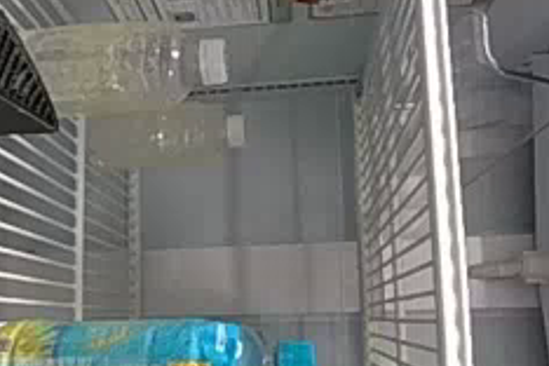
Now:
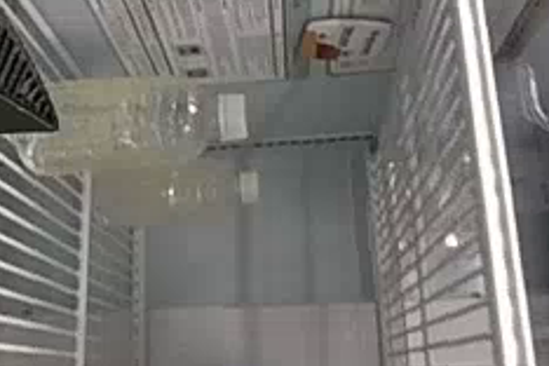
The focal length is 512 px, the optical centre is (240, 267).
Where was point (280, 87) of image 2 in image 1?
[264, 31]
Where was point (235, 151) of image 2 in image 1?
[224, 95]
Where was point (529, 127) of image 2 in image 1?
[485, 71]
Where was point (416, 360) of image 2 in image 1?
[388, 291]
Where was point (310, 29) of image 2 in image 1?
out of view
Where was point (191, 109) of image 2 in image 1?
[174, 54]
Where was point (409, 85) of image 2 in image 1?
[386, 29]
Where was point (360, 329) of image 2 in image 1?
[342, 266]
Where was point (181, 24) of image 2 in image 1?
out of view
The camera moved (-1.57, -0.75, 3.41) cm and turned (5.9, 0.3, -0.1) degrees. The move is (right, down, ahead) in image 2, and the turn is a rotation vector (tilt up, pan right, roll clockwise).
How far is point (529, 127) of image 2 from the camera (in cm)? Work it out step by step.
Same point in image 1: (485, 71)
Lens distortion: small
With the camera's turn undone = (485, 71) rotated by (-5.9, -0.3, 0.1) degrees = (474, 130)
Disparity in x = 474 - 529 = -55 px
Pixels from centre = 474 - 240 = 234 px
Depth = (focal length * move right - pixels from centre * move ahead) / disparity = (512 * (-1.57) - 234 * 3.41) / (-55) = (-803.84 - 797.94) / (-55) = -1601.78 / (-55) = 29.1 cm
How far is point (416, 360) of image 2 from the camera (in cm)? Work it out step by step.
Same point in image 1: (388, 291)
Lens distortion: small
With the camera's turn undone = (388, 291) rotated by (-5.9, -0.3, 0.1) degrees = (387, 344)
Disparity in x = 387 - 416 = -29 px
Pixels from centre = 387 - 240 = 147 px
Depth = (focal length * move right - pixels from centre * move ahead) / disparity = (512 * (-1.57) - 147 * 3.41) / (-29) = (-803.84 - 501.27) / (-29) = -1305.11 / (-29) = 45.0 cm
